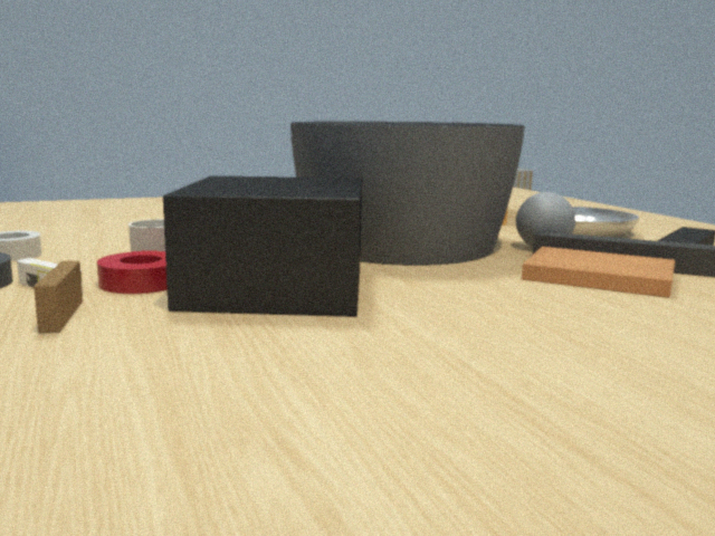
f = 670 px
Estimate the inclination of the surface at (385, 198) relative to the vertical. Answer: 10°
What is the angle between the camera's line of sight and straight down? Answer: 77°
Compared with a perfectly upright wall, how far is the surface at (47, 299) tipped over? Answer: 0°
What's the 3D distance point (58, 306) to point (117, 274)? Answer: 9 cm
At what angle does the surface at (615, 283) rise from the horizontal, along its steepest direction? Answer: 90°
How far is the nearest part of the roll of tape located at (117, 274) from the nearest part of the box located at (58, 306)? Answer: 3 cm
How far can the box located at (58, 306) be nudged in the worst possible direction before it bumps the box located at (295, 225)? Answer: 6 cm
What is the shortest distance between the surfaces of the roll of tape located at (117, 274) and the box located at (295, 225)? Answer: 1 cm
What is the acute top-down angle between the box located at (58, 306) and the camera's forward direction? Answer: 11°
